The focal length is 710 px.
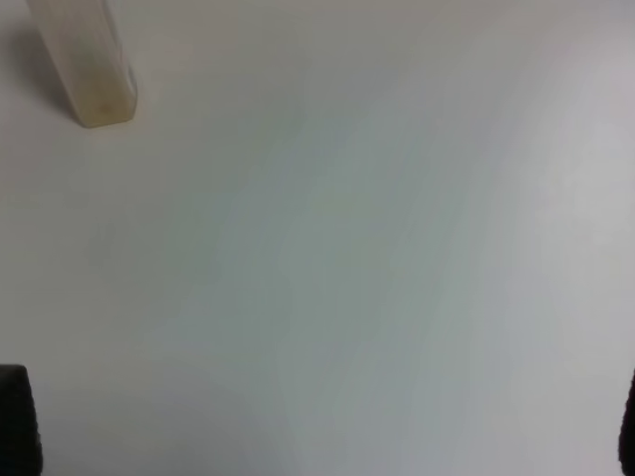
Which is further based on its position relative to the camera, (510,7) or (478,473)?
(510,7)

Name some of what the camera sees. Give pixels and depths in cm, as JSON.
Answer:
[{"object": "bottle", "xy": [78, 51], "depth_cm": 41.9}]

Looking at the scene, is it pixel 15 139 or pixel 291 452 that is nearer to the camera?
pixel 291 452

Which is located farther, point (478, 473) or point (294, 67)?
point (294, 67)

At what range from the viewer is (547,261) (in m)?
0.426

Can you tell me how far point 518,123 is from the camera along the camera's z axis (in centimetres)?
49.3

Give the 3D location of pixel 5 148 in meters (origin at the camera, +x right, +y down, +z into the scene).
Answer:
(-0.202, -0.058, 0.463)

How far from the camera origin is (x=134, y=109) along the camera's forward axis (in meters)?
0.472

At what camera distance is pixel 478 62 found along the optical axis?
0.529 m

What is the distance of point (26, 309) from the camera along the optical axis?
1.296 feet

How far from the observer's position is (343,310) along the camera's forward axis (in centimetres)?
40.2

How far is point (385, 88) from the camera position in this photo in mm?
509

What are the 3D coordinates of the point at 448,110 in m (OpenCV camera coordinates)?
(0.092, -0.089, 0.498)

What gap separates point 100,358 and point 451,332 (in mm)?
192

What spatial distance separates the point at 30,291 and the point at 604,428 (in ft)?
1.045

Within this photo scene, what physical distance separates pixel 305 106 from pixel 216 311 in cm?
17.2

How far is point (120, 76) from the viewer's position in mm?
440

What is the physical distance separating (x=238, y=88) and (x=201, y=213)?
0.368 feet
